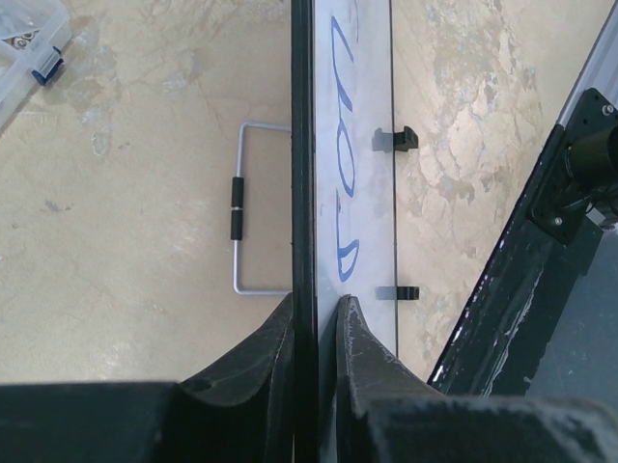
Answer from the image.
Estimate the camera's range to point column 49, row 318. Reply in plain English.
Estimated at 326 millimeters.

i need the depth for point column 121, row 122
Reply in plain English.
Somewhere near 350 millimeters.

Tell me which of point column 260, row 174 and point column 610, row 402 sits nearer to the lens. Reply in plain English.
It looks like point column 260, row 174 is nearer.

Ranking point column 136, row 253 and point column 559, row 94 by distance from the camera, which comes out farther? Reply in plain English.
Point column 559, row 94 is further.

